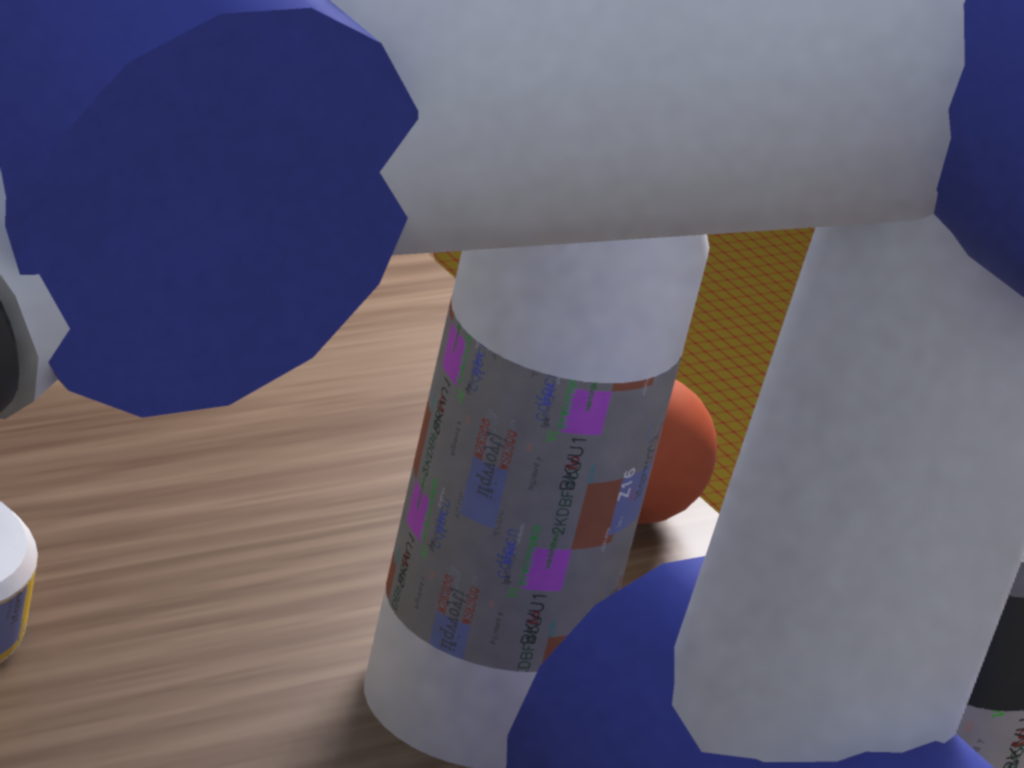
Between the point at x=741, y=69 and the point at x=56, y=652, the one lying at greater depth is the point at x=56, y=652.
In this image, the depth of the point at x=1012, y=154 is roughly 85.9 cm.
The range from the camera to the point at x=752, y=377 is 334.3 cm.
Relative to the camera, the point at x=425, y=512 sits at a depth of 116.3 cm.
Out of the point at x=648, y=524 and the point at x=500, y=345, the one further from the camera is the point at x=648, y=524.
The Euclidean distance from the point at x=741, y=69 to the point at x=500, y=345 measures 27.7 cm.
